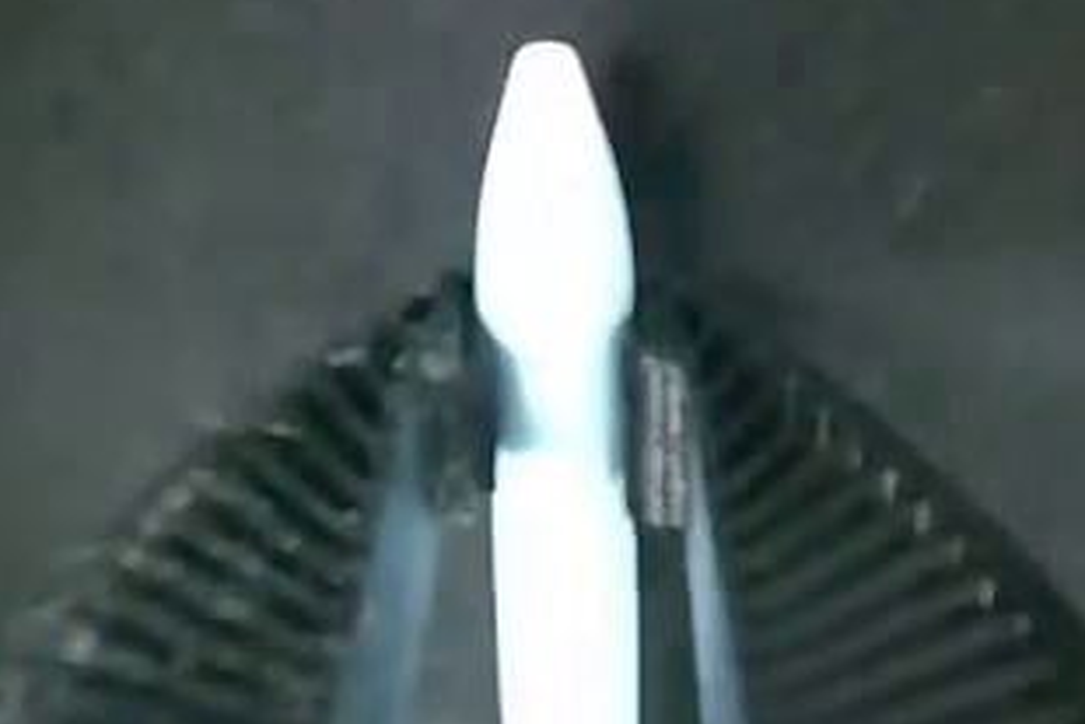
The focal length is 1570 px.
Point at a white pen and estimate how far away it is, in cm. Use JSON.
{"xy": [551, 267], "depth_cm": 11.9}
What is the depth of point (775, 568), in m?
0.100
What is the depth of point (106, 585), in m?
0.094
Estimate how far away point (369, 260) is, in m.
0.127
